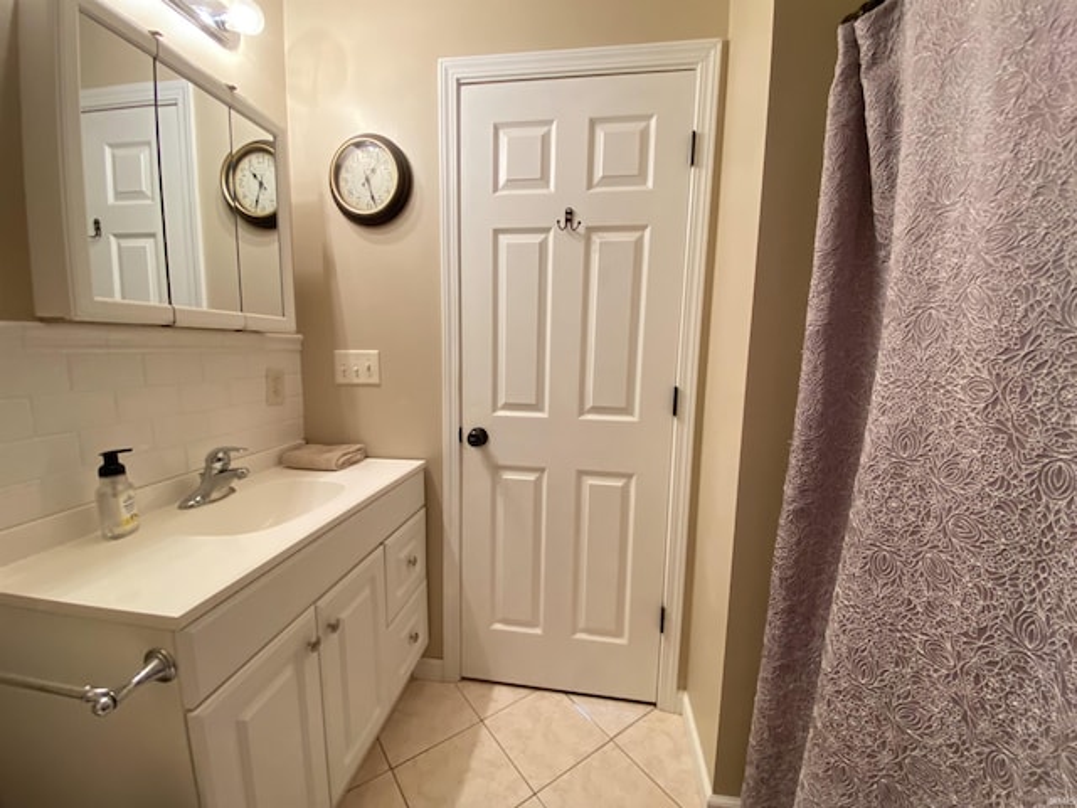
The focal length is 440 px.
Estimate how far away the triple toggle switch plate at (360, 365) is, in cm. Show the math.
Edge pixels: (334, 367), (380, 367)
Real span ≈ 16.3 cm
Apparent span = 380 − 334 = 46 px
Depth = focal length × real span ÷ apparent span = 440 × 16.3 ÷ 46 = 155.9 cm
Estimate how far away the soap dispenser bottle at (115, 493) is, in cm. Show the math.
Edge pixels: (111, 449), (120, 537)
Real span ≈ 17.9 cm
Apparent span = √((120 − 111)² + (537 − 449)²) = 88 px
Depth = focal length × real span ÷ apparent span = 440 × 17.9 ÷ 88 = 89.5 cm
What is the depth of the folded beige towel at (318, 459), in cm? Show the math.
Edge pixels: (279, 457), (366, 457)
Real span ≈ 28.1 cm
Apparent span = 366 − 279 = 87 px
Depth = focal length × real span ÷ apparent span = 440 × 28.1 ÷ 87 = 142.1 cm
